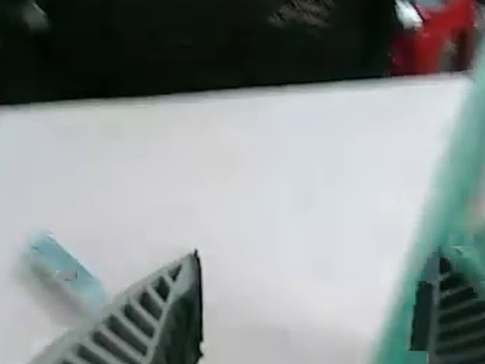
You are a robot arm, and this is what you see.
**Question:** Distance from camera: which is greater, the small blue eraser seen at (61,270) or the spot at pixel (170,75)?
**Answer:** spot at pixel (170,75)

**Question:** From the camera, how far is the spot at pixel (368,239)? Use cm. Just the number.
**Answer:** 43.2

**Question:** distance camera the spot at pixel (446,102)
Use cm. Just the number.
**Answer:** 54.9

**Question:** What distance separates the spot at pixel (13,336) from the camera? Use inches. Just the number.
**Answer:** 14.7

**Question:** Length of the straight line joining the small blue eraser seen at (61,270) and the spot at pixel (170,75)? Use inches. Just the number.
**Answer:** 17.2

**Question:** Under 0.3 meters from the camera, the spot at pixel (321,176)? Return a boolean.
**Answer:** False

